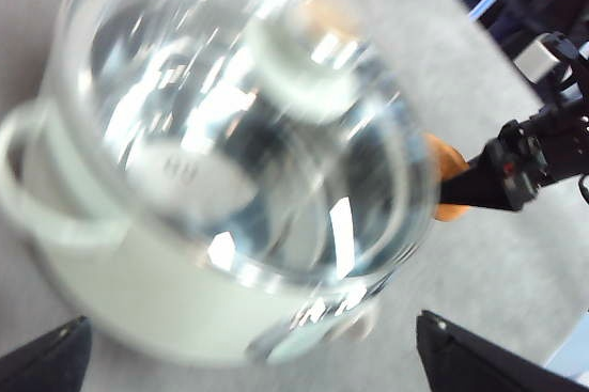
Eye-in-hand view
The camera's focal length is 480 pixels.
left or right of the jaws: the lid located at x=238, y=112 Left.
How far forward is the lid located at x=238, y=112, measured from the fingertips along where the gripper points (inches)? 11.2 in.
